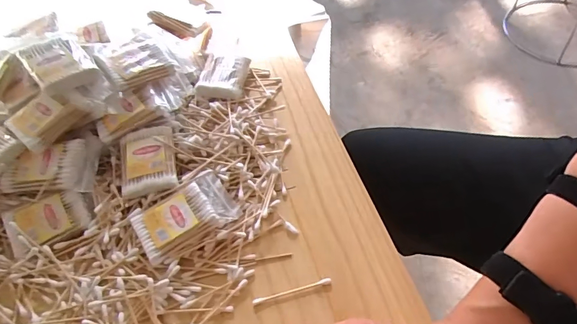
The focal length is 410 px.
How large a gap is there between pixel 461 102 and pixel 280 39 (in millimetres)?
659

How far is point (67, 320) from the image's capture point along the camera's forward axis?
35.3cm

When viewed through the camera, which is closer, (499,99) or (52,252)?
(52,252)

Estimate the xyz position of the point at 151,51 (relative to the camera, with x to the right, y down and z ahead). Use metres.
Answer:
(-0.154, -0.124, 0.465)

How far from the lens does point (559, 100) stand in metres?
1.097

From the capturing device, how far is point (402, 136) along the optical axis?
19.51 inches

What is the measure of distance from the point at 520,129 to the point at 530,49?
0.310 meters

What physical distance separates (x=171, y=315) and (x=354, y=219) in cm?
18.9

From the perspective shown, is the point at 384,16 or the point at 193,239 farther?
the point at 384,16

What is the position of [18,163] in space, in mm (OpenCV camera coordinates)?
(-266, 2, 408)

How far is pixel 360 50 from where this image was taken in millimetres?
1267

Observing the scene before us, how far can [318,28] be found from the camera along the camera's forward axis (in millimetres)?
669

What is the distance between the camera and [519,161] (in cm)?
44.3

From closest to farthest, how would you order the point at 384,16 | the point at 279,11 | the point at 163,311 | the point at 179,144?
1. the point at 163,311
2. the point at 179,144
3. the point at 279,11
4. the point at 384,16

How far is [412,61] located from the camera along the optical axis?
48.86 inches

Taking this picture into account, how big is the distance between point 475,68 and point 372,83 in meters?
0.300

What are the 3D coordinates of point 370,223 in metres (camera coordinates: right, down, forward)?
(0.080, 0.061, 0.405)

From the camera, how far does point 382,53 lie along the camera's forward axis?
4.214ft

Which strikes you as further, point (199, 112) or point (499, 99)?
point (499, 99)

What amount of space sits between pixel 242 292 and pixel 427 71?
40.55 inches

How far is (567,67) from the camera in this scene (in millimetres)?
1160

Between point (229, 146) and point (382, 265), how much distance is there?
0.196 m

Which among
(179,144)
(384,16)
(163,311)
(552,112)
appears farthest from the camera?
(384,16)
